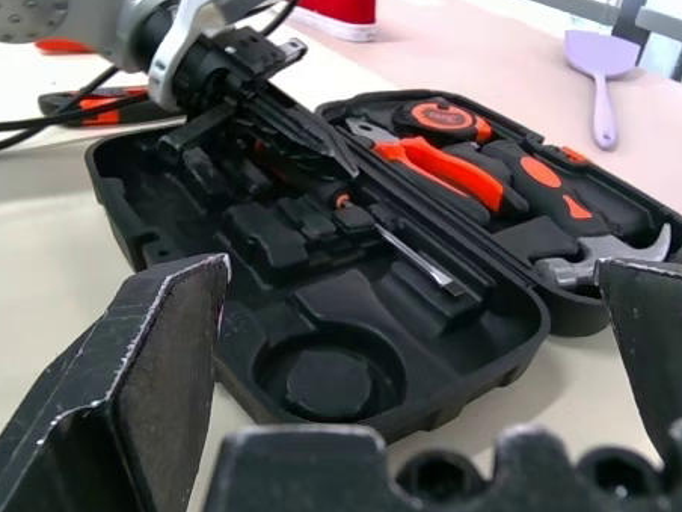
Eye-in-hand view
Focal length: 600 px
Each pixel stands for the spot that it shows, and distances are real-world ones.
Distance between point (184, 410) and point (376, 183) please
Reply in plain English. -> Best guess: 26.3cm.
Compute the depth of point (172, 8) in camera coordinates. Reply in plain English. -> Around 32.5cm.
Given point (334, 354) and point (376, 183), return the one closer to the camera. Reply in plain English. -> Looks like point (334, 354).
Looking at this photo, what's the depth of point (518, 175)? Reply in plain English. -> 36.4cm, roughly.
